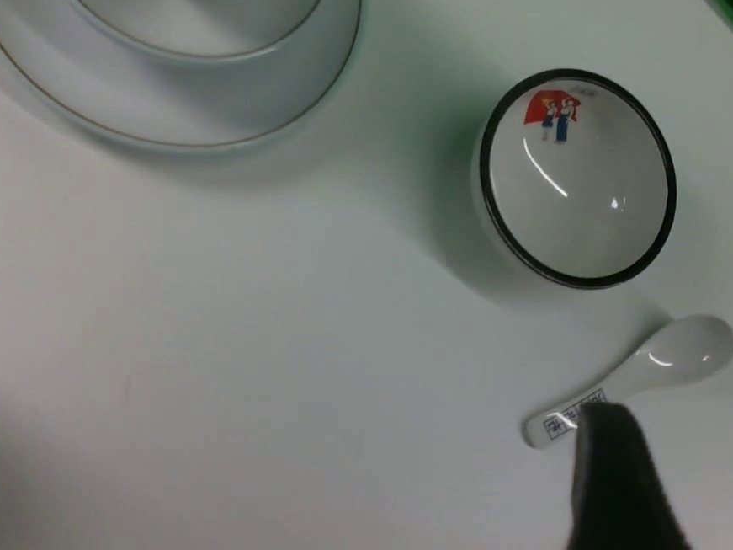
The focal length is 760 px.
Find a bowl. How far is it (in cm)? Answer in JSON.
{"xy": [575, 190], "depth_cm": 43.6}
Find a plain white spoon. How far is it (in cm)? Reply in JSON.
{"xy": [687, 350], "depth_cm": 46.2}
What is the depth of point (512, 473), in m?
0.422
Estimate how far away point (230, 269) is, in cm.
37.7
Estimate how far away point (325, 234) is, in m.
0.399
